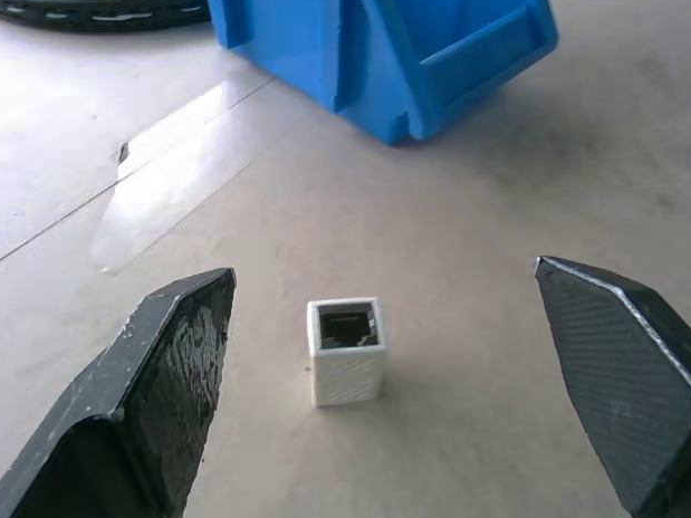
From the viewpoint of this photo, the spot at (413, 329) is 0.157 meters away.
The camera is separated from the spot at (103, 63) by 0.282 meters.
From where the picture was taken, the spot at (345, 373) is about 0.125 meters away.
Seen from the camera, the spot at (468, 203) lies at a depth of 0.200 meters.
